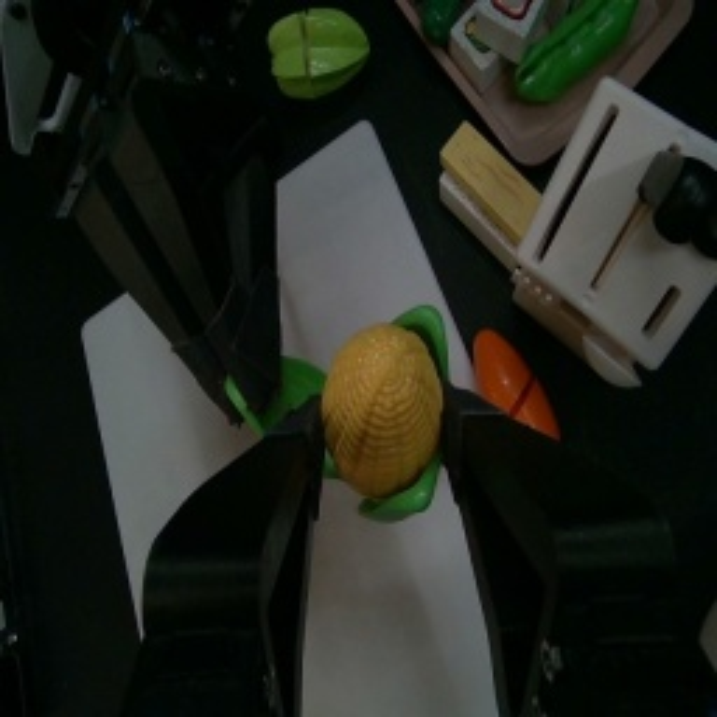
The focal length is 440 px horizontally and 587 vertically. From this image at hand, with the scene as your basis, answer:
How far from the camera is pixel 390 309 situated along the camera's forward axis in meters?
0.271

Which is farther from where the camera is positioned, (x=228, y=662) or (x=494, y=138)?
(x=494, y=138)

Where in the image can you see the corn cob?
(382, 407)

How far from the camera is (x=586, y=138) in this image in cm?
16.1

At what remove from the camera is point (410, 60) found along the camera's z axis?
307 millimetres

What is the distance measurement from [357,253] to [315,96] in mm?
90

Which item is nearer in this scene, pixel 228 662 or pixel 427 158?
pixel 228 662

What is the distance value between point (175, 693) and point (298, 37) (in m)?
0.290

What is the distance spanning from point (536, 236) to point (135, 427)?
0.844 feet

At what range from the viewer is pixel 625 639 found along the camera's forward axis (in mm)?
68

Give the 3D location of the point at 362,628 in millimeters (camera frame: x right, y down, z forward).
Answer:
(1, 109, 234)

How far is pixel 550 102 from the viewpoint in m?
0.271

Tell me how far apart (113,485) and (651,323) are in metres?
0.305

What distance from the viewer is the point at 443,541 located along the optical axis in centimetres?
23.6

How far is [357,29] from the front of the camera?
0.938ft

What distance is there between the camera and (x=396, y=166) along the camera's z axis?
0.291 m

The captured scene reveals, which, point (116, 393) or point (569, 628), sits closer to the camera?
point (569, 628)

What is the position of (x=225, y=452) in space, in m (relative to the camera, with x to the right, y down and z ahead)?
(-0.084, 0.045, 0.273)
